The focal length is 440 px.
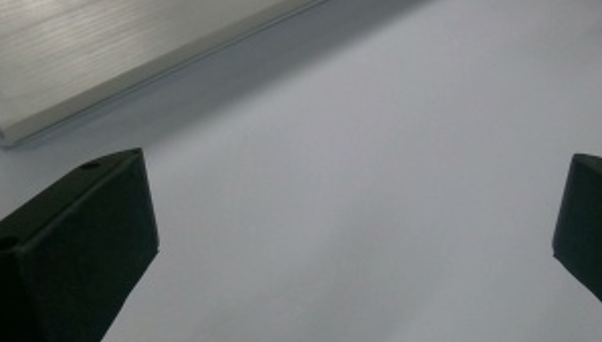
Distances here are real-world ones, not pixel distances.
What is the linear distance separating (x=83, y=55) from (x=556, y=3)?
32.0 centimetres

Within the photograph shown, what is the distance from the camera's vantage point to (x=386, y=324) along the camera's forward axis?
0.549 feet

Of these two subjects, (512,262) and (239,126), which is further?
(239,126)

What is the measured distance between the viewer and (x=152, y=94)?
9.41 inches

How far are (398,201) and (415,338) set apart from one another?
0.063 m

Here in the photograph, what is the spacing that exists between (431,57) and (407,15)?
0.045 m

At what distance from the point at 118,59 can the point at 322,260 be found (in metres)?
0.148

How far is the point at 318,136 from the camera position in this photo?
22.6 cm

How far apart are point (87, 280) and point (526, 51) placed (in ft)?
0.955

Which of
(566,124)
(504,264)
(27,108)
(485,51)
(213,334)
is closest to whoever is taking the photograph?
(213,334)

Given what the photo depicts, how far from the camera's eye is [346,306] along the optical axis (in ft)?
0.563

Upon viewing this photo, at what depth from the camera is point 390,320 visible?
0.168 m

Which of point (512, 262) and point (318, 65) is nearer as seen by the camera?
point (512, 262)

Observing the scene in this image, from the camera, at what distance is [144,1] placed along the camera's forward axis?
26.5cm

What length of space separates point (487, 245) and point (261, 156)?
113 mm

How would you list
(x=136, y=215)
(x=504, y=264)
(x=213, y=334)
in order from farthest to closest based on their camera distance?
1. (x=504, y=264)
2. (x=213, y=334)
3. (x=136, y=215)

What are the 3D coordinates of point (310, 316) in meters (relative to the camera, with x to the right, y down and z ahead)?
(0.004, 0.056, 0.169)

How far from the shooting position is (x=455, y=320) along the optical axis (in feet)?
0.554

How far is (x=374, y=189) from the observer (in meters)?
0.207

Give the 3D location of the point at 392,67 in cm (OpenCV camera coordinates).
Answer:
(5.5, -6.2, 26.2)

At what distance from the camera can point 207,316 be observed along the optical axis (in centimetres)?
16.8

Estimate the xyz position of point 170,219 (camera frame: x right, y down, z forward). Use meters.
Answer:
(-0.056, 0.021, 0.193)

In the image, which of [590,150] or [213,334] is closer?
[213,334]
